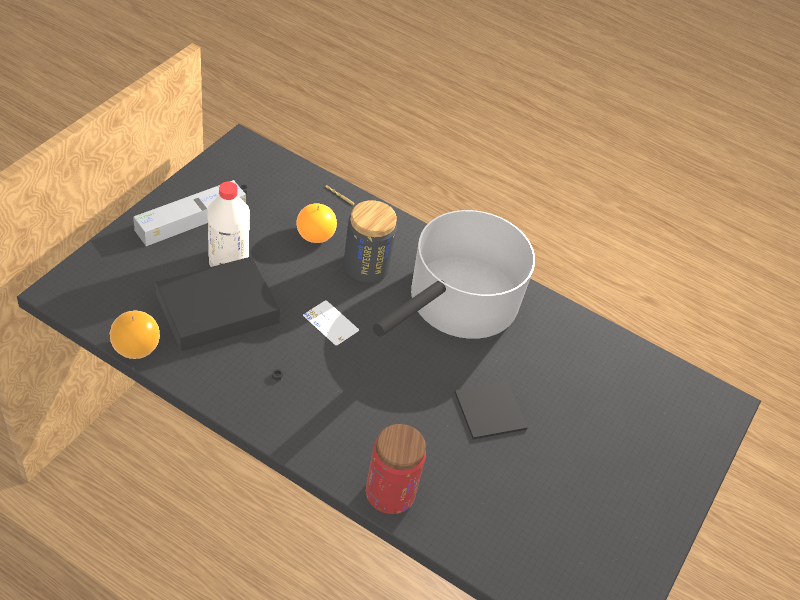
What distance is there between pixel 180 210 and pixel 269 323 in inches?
11.12

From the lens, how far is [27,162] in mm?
1701

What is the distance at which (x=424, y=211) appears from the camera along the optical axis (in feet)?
9.58

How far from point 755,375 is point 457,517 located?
144.6 cm

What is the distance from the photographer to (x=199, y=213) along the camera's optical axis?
71.02 inches

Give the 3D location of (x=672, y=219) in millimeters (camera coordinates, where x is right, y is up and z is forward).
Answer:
(816, 241, 3030)

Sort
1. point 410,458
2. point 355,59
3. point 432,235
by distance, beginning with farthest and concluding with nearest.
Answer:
point 355,59 → point 432,235 → point 410,458

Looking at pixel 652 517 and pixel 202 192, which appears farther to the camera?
pixel 202 192

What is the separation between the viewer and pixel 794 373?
8.813ft

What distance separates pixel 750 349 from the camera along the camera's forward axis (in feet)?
8.93

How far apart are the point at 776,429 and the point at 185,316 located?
5.302ft

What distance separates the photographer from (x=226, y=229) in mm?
1676

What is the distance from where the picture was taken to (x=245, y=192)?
1893 mm

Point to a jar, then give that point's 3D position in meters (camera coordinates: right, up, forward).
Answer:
(395, 468), at (-0.006, -0.233, 1.398)

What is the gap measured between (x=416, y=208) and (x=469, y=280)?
1.13m

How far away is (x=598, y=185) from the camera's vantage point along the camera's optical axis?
309.1cm

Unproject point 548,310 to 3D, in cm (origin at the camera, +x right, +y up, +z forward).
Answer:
(26.4, -1.9, 179.8)

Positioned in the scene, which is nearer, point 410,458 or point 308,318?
point 410,458

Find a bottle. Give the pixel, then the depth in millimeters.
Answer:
(228, 226), 1671 millimeters
